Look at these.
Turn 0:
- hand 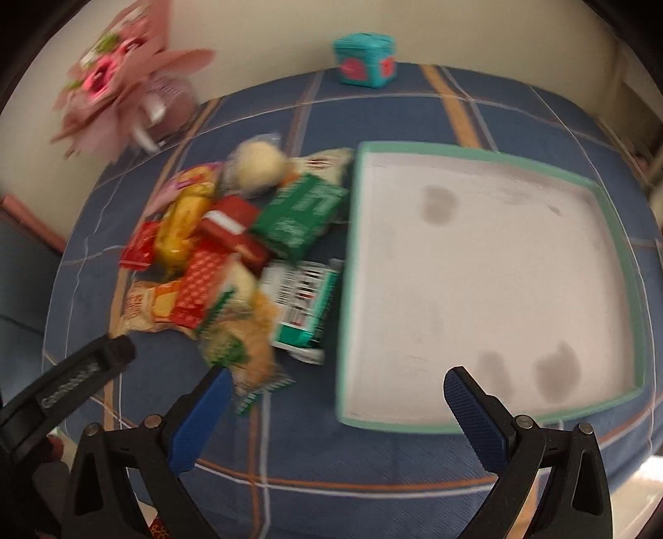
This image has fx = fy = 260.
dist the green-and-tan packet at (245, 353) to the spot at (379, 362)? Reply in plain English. The distance is about 8.6 cm.
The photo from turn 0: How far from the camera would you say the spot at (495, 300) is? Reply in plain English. Somewhere near 16.4 cm.
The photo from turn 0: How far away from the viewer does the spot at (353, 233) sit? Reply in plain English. It's about 18.8 cm away.
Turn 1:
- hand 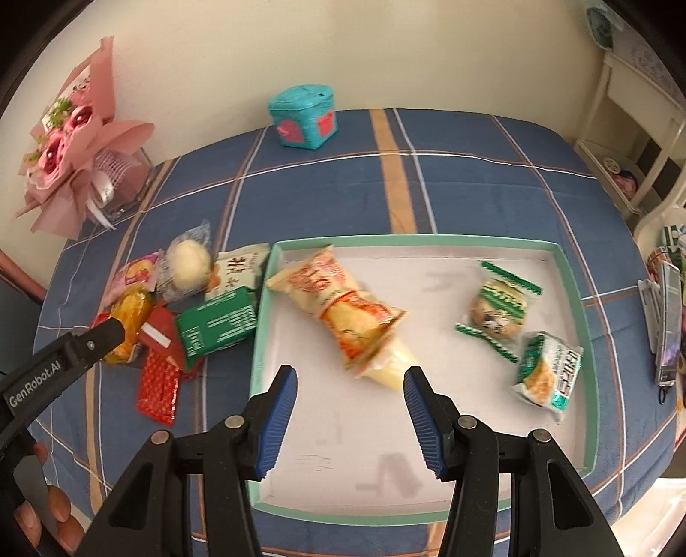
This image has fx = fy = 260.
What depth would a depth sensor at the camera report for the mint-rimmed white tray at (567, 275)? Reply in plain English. Around 19.4 cm.
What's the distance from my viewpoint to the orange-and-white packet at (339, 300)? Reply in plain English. Maybe 19.0 cm.
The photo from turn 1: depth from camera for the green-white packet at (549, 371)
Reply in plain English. Estimated at 15.8 cm.
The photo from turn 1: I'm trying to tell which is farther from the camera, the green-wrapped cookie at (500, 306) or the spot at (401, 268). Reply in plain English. The spot at (401, 268) is more distant.
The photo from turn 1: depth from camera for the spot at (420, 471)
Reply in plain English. 16.8 cm or so.
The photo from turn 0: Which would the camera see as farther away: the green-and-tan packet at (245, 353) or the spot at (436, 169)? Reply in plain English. the spot at (436, 169)
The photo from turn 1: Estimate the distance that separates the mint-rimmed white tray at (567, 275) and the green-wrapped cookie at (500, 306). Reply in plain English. approx 9.7 cm
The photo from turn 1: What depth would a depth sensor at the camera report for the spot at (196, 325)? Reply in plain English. The spot at (196, 325) sits about 19.2 cm away.
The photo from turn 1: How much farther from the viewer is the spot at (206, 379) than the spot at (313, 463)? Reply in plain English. Looks like 3.7 cm.
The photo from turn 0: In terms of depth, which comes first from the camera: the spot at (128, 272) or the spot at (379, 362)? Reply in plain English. The spot at (379, 362), by the look of it.
